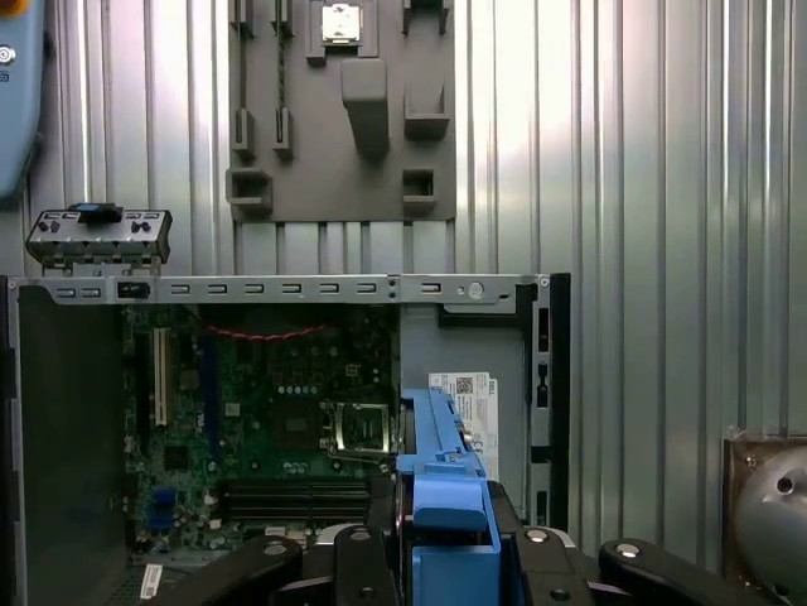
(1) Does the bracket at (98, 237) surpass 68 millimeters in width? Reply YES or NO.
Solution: NO
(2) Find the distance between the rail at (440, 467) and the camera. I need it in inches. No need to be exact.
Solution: Somewhere near 6 inches.
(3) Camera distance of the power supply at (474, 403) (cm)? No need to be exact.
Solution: Maybe 31 centimeters.
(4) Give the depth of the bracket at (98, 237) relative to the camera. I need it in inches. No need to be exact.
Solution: Around 13 inches.
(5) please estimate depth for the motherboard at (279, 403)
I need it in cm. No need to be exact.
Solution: About 45 centimeters from the camera.
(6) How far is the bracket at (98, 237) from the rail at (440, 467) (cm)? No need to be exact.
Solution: It's about 30 centimeters.
